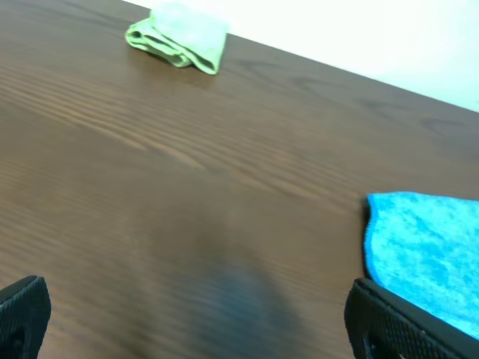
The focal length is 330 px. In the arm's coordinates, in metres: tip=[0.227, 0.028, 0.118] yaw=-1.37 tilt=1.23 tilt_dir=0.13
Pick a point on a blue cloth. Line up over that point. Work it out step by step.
Blue cloth: pixel (437, 245)
Going straight down, the gripper lands: below the image
Error right in the image ≈ 0.261 m
Error up in the image ≈ 0.126 m
Image right, in the arm's axes = (cos(yaw), sin(yaw)) = (cos(-1.37), sin(-1.37)) = (0.199, -0.980)
Image up, in the arm's axes = (-sin(yaw), cos(yaw)) = (0.980, 0.199)
Move = error right · image right + error up · image up = 0.261 · (0.199, -0.980) + 0.126 · (0.980, 0.199) = (0.175, -0.231) m
Target = tip + move = (0.227, 0.028) + (0.175, -0.231) = (0.402, -0.203) m
Distance to move = √(0.175² + (-0.231)²) = 0.290 m
Lined up before the move (within 0.02 m)? 0.290 ≥ 0.02, so no
